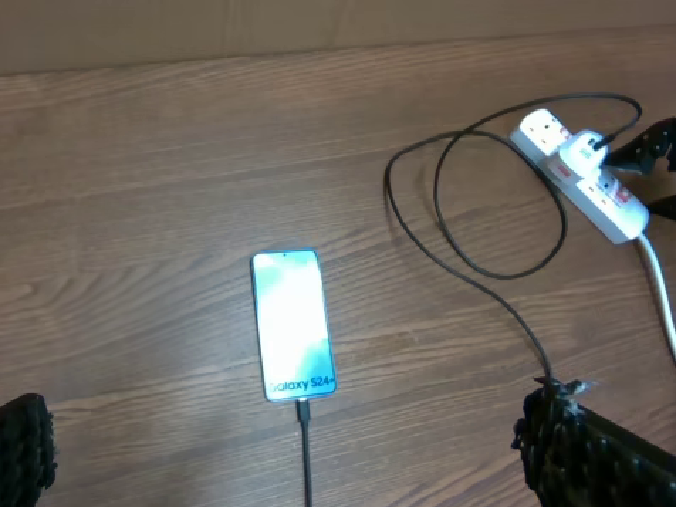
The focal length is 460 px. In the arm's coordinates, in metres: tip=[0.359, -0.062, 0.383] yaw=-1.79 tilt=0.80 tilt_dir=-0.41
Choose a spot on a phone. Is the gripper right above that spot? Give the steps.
Phone: at (293, 328)
Where the gripper would land: (199, 412)
Offset right in the picture ~ 0.094 m
Offset up in the picture ~ 0.085 m
Picture right, in the arm's axes = (cos(yaw), sin(yaw)) = (cos(-1.79), sin(-1.79)) = (-0.217, -0.976)
Picture up, in the arm's axes = (-sin(yaw), cos(yaw)) = (0.976, -0.217)
Move = offset right * picture right + offset up * picture up = 0.094 * (-0.217, -0.976) + 0.085 * (0.976, -0.217) = (0.063, -0.110) m
Target = tip + move = (0.359, -0.062) + (0.063, -0.110) = (0.422, -0.172) m
Distance to move = sqrt(0.063**2 + (-0.110)**2) = 0.127 m
Lined up (within 0.02 m)? 0.127 >= 0.02, so no
